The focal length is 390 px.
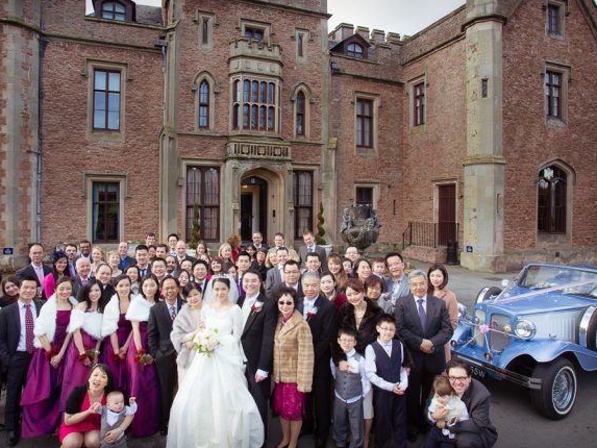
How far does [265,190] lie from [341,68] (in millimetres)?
6694

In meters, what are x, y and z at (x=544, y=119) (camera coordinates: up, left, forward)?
(4.33, -10.08, 16.90)

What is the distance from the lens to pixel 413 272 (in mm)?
4768

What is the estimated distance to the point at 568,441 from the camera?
4.58m

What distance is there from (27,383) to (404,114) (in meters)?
19.1

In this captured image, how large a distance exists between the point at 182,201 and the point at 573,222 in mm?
16613

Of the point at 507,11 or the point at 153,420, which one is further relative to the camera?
the point at 507,11

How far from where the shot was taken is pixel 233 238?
946 centimetres

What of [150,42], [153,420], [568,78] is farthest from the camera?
[568,78]

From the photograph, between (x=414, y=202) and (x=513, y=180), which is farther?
(x=414, y=202)

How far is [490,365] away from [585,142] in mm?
16932

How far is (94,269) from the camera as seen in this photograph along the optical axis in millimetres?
6416

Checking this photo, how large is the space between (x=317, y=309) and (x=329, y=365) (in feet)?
1.98

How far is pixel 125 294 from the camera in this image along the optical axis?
453 cm

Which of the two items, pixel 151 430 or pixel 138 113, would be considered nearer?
pixel 151 430

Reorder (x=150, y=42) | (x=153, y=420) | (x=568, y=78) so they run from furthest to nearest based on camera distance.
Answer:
(x=568, y=78) > (x=150, y=42) > (x=153, y=420)

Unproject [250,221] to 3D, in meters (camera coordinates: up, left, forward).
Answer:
(0.12, 2.23, 17.87)

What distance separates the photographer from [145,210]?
15.0 m

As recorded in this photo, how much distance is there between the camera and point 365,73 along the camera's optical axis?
18.7 meters

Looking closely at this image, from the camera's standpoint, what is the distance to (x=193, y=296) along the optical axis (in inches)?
164

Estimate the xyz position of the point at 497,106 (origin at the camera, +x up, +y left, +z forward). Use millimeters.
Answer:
(4450, -7486, 15373)

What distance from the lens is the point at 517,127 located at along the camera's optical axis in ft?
53.3

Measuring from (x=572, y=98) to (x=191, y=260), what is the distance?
18499 mm
